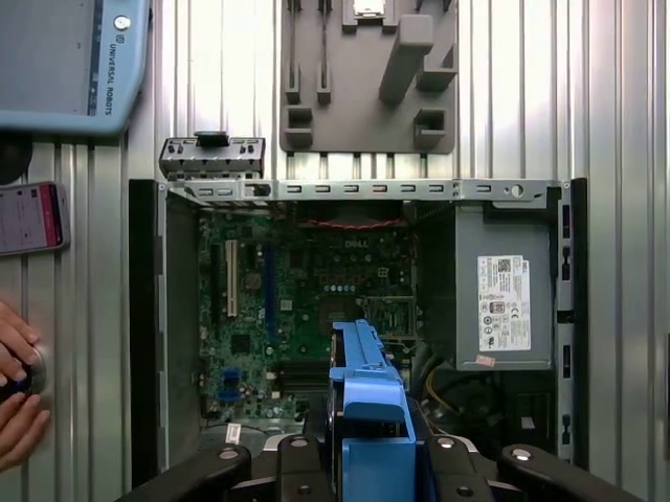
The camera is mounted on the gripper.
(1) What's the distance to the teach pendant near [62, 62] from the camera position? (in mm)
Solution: About 457 millimeters
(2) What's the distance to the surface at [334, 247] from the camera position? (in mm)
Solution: About 472 millimeters
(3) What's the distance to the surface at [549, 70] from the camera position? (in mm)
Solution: About 497 millimeters
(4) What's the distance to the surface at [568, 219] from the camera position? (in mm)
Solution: About 326 millimeters
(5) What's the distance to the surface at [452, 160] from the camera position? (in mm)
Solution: About 493 millimeters
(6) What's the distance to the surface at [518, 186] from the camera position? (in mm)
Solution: About 325 millimeters
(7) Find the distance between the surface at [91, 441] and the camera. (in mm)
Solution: About 487 millimeters
